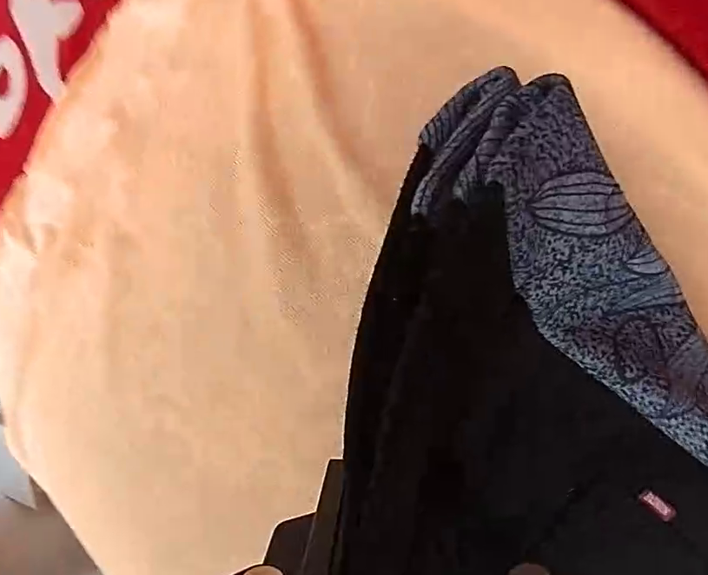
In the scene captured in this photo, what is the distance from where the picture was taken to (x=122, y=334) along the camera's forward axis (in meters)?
0.276

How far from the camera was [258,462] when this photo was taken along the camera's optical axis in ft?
0.808

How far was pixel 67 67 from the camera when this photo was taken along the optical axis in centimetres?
31.3

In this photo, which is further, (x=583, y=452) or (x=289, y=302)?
(x=289, y=302)

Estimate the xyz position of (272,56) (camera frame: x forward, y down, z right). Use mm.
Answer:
(246, -114, -41)

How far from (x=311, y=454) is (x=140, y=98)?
215mm

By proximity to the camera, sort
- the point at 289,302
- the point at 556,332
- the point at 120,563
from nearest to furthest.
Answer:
1. the point at 556,332
2. the point at 289,302
3. the point at 120,563

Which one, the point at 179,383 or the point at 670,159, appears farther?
the point at 179,383

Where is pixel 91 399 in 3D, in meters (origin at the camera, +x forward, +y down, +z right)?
(0.292, 0.064, -0.160)

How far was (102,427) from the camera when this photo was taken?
29.0cm

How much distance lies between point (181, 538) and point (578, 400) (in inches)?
9.01

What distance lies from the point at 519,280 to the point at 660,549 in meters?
0.121

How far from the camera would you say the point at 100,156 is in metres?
0.284

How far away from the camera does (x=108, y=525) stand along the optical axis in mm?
301

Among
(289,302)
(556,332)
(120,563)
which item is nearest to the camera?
(556,332)

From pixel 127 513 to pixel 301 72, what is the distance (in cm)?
27.0

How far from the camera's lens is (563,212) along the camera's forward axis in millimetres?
166

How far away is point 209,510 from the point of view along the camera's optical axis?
260 mm

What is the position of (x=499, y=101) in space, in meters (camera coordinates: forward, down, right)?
(0.174, -0.066, 0.049)

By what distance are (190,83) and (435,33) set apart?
130 millimetres

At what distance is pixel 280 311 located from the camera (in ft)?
0.784

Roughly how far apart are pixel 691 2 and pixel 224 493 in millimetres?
305
